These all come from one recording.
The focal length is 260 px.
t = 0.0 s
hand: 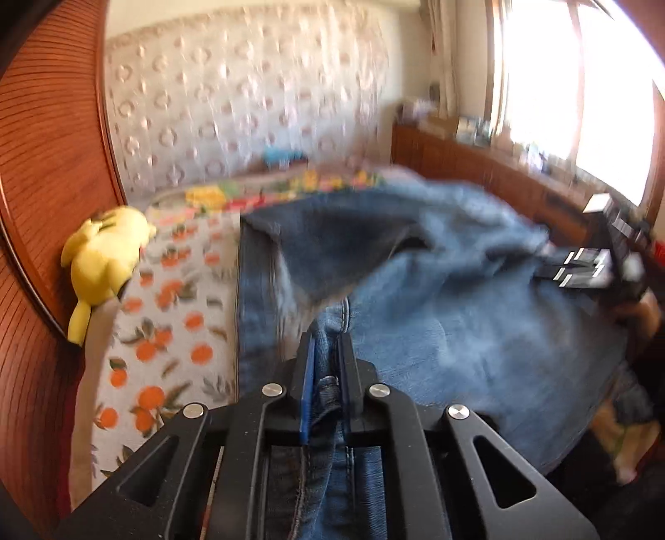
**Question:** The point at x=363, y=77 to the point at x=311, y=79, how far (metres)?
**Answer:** 0.43 metres

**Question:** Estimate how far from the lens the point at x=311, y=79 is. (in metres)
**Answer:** 1.52 metres

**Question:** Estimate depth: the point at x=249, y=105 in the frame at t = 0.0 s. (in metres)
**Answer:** 1.51 metres

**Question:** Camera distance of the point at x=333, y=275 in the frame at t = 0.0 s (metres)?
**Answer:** 0.24 metres

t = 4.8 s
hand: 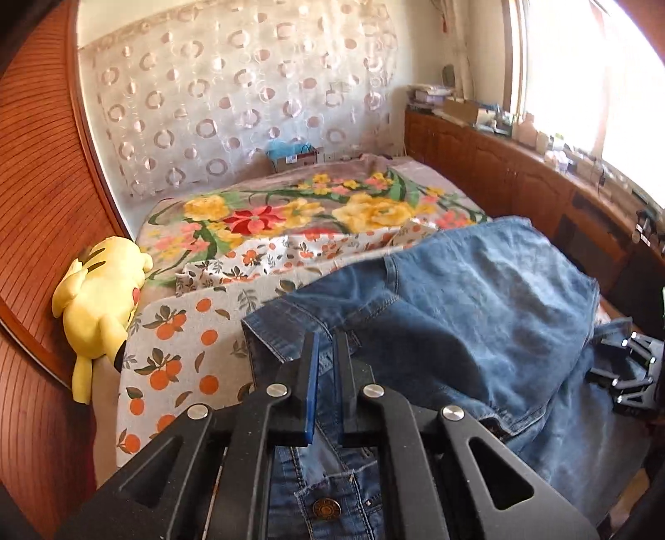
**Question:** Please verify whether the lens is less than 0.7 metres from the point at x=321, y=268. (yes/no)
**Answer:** Yes

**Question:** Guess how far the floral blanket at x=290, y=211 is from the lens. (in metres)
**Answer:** 0.89 metres

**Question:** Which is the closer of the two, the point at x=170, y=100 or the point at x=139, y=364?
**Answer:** The point at x=139, y=364

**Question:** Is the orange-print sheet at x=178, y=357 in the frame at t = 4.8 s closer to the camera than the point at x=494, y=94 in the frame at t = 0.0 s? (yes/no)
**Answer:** Yes

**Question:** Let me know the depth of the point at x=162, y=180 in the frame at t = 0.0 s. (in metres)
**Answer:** 1.58 metres

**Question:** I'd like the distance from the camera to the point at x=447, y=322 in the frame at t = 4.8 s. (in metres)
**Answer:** 0.23 metres

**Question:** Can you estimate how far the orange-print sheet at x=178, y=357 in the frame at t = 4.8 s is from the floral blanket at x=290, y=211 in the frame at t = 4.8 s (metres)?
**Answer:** 0.74 metres

